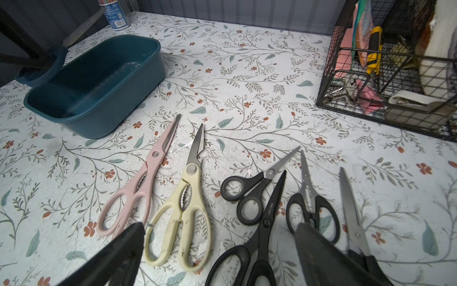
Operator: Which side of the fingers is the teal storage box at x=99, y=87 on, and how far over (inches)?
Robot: Left: 11.7 inches
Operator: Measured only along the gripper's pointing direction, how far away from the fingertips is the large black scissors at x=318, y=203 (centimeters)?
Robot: About 8.6 centimeters
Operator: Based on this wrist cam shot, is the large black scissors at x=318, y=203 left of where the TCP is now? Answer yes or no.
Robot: No
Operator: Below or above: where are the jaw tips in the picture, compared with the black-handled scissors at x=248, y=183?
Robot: Below
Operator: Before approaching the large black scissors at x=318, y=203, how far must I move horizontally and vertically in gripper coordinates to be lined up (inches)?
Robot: Right: 4.8 inches / down: 2.7 inches
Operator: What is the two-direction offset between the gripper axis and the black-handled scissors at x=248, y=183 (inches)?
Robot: Right: 1.4 inches / down: 2.4 inches
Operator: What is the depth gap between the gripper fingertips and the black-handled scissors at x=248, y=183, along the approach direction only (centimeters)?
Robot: About 11.1 centimeters
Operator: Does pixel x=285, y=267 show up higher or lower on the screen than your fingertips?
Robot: Lower
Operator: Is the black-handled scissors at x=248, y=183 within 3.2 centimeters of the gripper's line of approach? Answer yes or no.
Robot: No
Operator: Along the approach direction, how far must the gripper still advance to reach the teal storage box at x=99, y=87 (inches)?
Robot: About 13.1 inches
